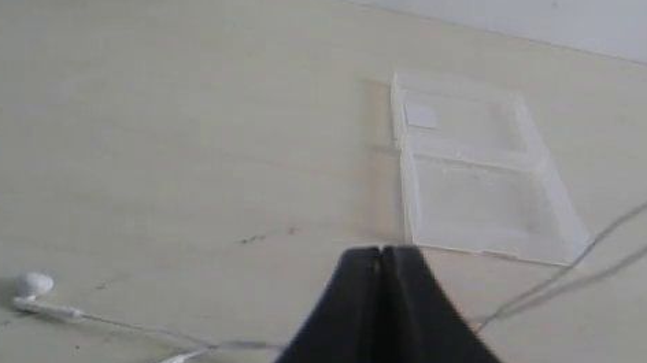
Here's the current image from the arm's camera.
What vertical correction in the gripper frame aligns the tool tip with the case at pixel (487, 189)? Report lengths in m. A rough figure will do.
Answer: Down: 0.14 m
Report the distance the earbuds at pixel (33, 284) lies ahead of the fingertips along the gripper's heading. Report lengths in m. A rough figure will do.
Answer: 0.17 m
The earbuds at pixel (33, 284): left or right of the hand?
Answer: Left
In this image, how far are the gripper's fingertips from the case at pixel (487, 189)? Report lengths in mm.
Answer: 353 mm
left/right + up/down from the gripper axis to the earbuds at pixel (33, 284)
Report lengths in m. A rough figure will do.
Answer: Left: 0.16 m, down: 0.11 m
